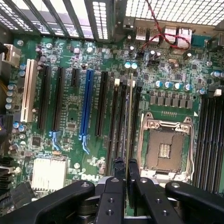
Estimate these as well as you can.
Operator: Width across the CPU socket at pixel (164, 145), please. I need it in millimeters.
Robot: roughly 78 mm
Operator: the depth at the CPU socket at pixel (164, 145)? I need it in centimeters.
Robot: roughly 25.7 cm
